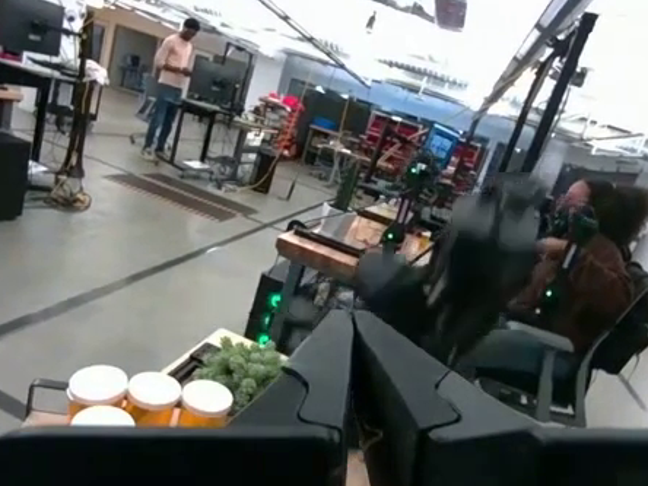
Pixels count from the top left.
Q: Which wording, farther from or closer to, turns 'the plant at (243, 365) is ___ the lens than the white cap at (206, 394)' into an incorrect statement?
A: closer to
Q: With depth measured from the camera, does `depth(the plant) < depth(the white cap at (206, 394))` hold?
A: no
